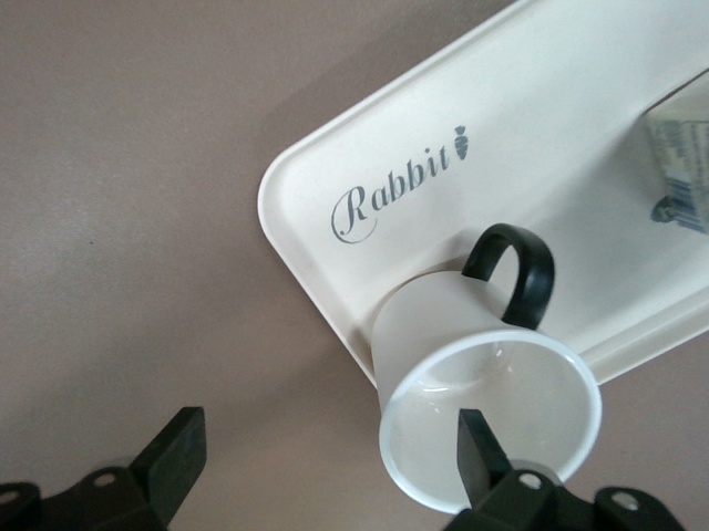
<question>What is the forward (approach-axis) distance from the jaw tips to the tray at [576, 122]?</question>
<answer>approximately 7.1 cm</answer>
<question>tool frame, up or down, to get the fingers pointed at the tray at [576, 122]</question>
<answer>up</answer>
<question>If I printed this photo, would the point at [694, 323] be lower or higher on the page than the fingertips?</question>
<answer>higher</answer>
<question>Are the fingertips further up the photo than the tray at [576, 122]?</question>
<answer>no</answer>
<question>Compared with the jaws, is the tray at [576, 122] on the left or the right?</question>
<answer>right</answer>
